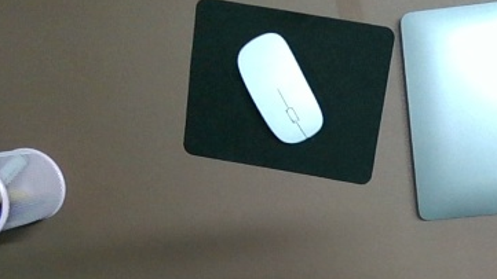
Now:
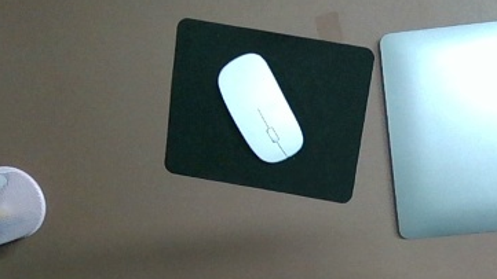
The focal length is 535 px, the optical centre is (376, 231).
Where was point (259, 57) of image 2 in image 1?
[279, 36]
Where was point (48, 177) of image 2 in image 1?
[68, 159]
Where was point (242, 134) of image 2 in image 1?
[262, 114]
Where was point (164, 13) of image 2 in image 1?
out of view
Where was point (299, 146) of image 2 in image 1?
[319, 126]
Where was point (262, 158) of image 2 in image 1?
[281, 139]
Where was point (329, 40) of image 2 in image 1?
[349, 19]
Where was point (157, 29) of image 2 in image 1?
[176, 9]
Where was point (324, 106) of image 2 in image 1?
[343, 86]
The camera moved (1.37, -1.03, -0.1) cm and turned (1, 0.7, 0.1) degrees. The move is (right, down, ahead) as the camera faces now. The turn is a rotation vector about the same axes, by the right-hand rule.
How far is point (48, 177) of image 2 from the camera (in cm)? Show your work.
Same point in image 1: (68, 159)
Lens distortion: small
Corrected for the turn = (68, 159) rotated by (-1, -0.7, -0.1) degrees = (60, 169)
Shift in x = 60 − 48 = 12 px
Pixels from centre = 60 − 376 = -316 px
Depth = (focal length × move right − pixels from centre × move ahead) ÷ shift = (535 × 1.37 − (-316) × (-0.1)) ÷ 12 = (732.95 − 31.6) ÷ 12 = 701.35 ÷ 12 = 58.4 cm
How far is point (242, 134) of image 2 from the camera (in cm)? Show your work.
Same point in image 1: (262, 114)
Lens distortion: small
Corrected for the turn = (262, 114) rotated by (-1, -0.7, -0.1) degrees = (255, 124)
Shift in x = 255 − 242 = 13 px
Pixels from centre = 255 − 376 = -121 px
Depth = (focal length × move right − pixels from centre × move ahead) ÷ shift = (535 × 1.37 − (-121) × (-0.1)) ÷ 13 = (732.95 − 12.1) ÷ 13 = 720.85 ÷ 13 = 55.5 cm
